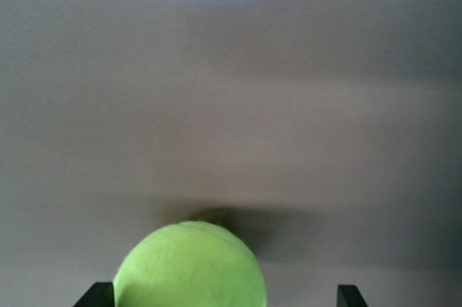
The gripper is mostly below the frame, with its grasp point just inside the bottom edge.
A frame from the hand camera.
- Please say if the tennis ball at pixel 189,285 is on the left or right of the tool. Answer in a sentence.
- To grasp the tennis ball at pixel 189,285, the jaws have to slide left.
